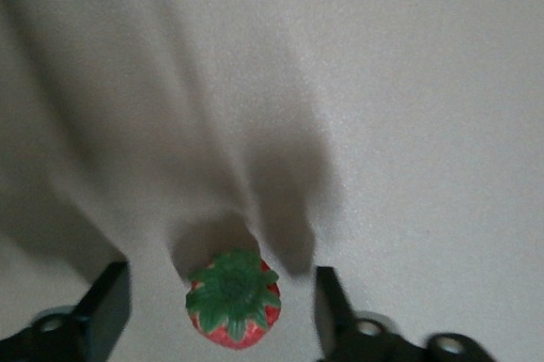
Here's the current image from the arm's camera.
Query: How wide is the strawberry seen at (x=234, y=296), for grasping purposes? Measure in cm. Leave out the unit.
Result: 3.0
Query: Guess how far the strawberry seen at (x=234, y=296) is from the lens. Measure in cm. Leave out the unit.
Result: 13.5
